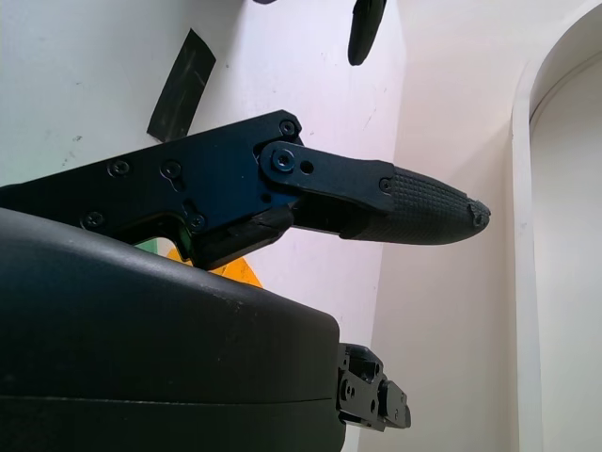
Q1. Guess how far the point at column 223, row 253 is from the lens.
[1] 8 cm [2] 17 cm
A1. 1

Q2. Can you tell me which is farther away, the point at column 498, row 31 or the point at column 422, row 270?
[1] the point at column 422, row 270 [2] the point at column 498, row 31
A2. 2

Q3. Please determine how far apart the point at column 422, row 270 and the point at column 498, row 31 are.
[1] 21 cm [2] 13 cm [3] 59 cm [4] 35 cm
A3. 3

